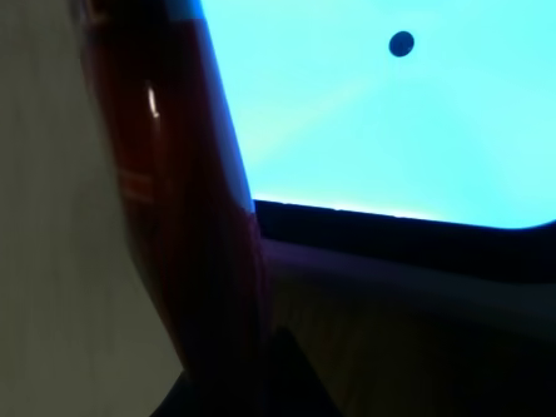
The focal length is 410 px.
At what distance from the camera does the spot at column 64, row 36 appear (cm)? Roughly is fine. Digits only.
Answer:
12
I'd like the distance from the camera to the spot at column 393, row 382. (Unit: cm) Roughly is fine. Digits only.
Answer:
16
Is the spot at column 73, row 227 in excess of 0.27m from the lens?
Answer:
nope
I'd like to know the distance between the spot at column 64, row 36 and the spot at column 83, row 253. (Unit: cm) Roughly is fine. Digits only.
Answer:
8
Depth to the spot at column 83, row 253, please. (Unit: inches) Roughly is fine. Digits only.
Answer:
6
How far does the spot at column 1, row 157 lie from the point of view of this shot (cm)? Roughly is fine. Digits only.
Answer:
12
